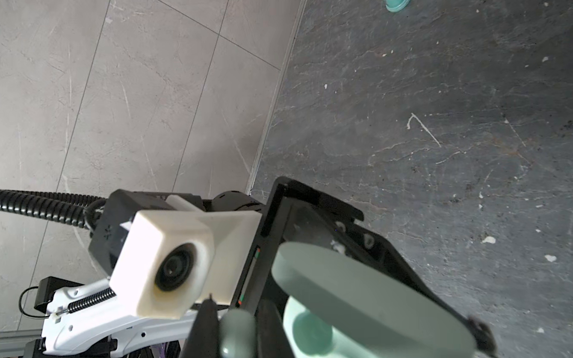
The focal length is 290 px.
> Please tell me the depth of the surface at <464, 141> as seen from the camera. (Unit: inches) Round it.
17 inches.
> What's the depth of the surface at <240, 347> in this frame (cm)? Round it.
8 centimetres.
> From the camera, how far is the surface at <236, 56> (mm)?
729 millimetres.
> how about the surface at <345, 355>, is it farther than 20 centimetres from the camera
No.
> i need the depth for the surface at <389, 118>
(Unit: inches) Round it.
21 inches.
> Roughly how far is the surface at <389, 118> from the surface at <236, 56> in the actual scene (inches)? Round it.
17 inches.
